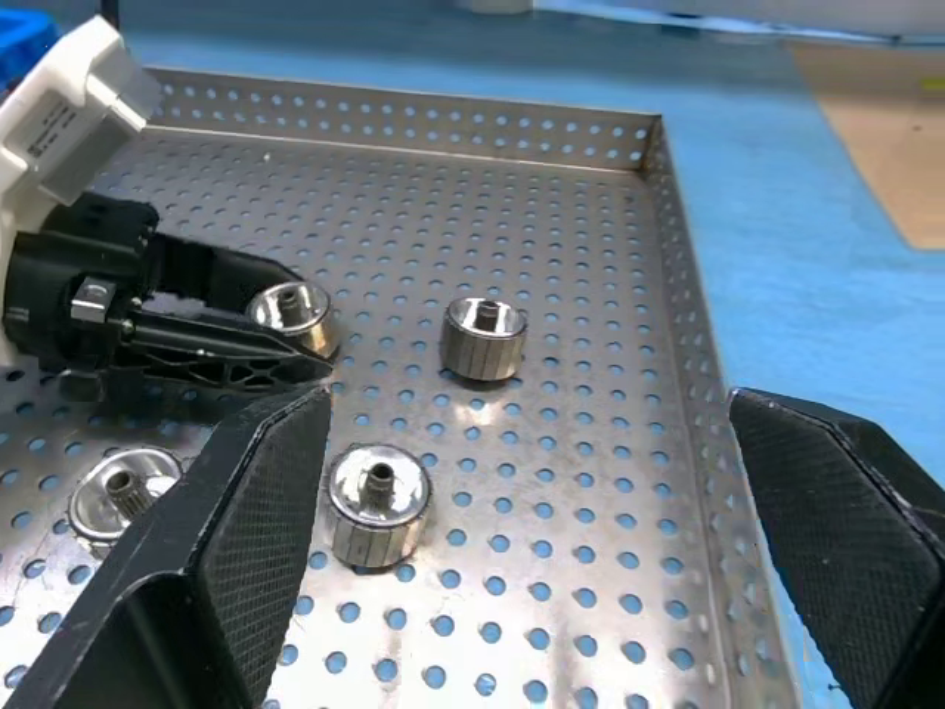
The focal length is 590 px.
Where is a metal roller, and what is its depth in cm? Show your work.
Position in the image: (483, 331)
Edge pixels: (441, 333), (523, 345)
Apparent size = √((523 - 441)² + (345 - 333)²) = 83 px
Physical size ≈ 3.4 cm
Depth = focal length × physical size / apparent size = 590 × 3.4 / 83 = 24.2 cm
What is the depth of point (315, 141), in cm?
38.1
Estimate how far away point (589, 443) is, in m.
0.224
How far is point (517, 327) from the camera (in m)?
0.233
